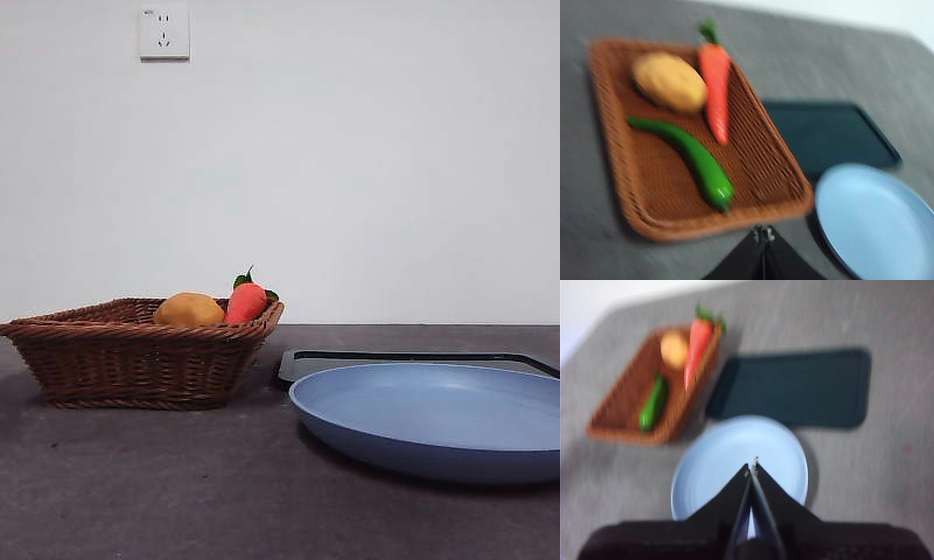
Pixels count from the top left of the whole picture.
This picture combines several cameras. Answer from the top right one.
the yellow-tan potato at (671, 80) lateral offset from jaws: left 11 cm
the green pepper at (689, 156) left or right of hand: left
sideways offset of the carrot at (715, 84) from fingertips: left 6 cm
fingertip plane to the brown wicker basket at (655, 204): 22 cm
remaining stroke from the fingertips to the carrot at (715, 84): 37 cm
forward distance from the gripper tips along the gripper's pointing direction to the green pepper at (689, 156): 27 cm
